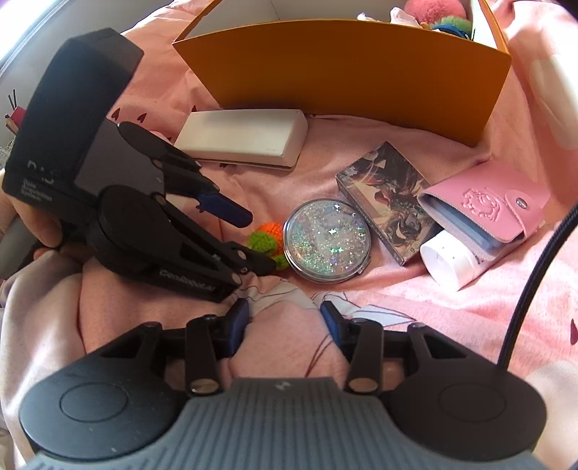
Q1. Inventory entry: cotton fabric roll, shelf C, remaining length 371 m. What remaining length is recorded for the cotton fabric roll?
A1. The recorded remaining length is 371 m.

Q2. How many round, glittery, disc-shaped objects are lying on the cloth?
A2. Only one

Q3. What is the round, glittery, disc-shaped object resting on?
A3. It is resting on a pink patterned cloth.

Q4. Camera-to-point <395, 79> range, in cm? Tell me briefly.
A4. It's 17.4 cm away.

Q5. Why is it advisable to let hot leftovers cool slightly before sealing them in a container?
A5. Letting them cool slightly allows steam to escape, which reduces condensation inside the container.

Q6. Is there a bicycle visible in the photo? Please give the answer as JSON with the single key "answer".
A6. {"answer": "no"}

